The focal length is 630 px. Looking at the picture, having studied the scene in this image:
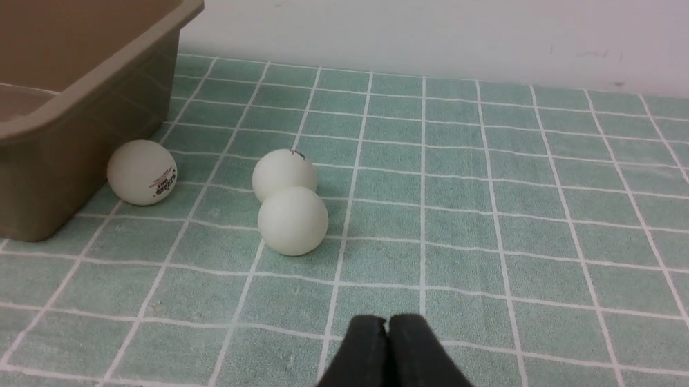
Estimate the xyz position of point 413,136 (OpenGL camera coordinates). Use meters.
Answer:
(0.054, 0.045, -0.486)

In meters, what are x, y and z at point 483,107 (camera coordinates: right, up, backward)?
(0.118, 0.074, -0.530)

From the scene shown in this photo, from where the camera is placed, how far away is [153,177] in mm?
385

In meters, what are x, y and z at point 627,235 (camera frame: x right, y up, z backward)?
(0.177, -0.026, -0.387)

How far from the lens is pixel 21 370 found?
0.296 meters

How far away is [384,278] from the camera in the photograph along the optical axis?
35.1cm

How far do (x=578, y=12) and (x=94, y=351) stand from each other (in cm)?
46.2

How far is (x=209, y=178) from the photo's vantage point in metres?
0.431

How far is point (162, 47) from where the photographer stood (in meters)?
0.423

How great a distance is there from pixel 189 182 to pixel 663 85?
17.04 inches

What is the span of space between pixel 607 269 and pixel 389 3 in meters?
0.309

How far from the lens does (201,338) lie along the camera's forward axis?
31.4 cm

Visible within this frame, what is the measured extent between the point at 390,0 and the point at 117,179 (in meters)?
0.292

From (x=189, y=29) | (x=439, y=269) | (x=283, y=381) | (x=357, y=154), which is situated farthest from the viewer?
(x=189, y=29)

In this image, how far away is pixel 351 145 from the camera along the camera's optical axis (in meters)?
0.472

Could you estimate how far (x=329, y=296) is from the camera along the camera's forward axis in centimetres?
34.1

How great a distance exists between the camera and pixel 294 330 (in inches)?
12.55

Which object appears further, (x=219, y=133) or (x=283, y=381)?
(x=219, y=133)

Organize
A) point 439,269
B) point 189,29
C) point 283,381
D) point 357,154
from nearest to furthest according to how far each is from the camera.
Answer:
point 283,381, point 439,269, point 357,154, point 189,29

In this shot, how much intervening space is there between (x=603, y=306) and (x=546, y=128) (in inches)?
7.89

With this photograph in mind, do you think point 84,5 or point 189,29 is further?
point 189,29

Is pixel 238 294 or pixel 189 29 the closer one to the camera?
pixel 238 294

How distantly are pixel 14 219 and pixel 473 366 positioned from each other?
0.260 m
